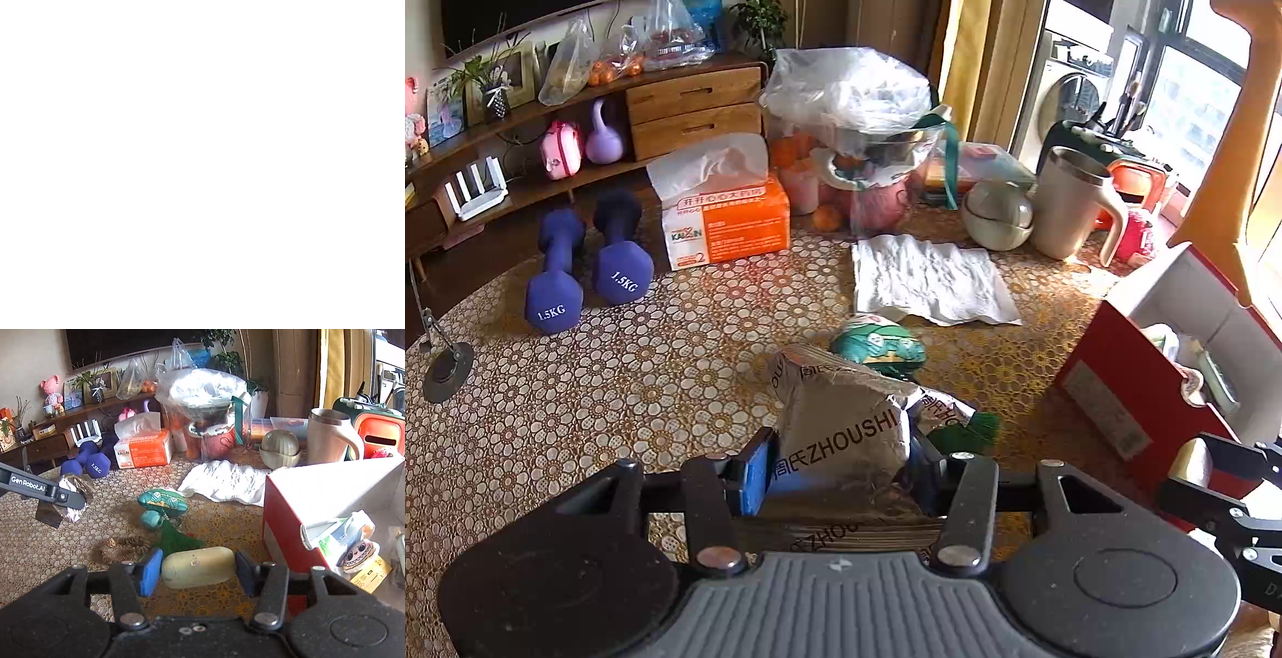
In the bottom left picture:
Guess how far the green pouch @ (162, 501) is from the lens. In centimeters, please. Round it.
~36cm
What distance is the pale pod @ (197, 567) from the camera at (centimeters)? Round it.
~12cm
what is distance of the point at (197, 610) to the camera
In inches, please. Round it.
~9in
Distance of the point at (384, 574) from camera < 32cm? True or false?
true
